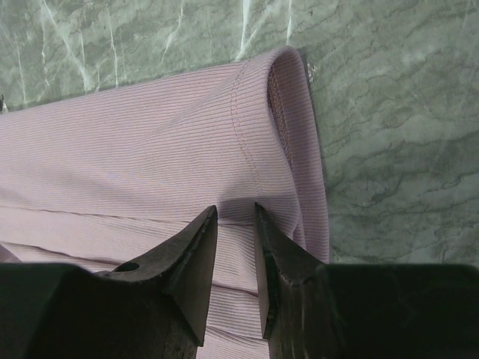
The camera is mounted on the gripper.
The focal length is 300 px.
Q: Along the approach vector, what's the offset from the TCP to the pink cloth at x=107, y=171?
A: 38 mm
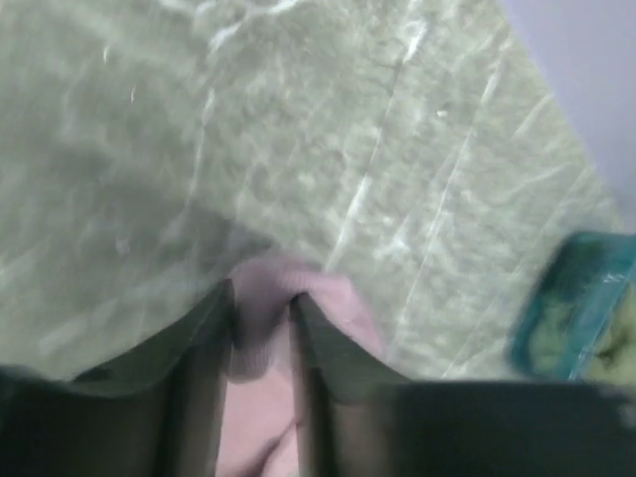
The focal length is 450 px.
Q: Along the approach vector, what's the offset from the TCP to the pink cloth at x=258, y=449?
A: 12 mm
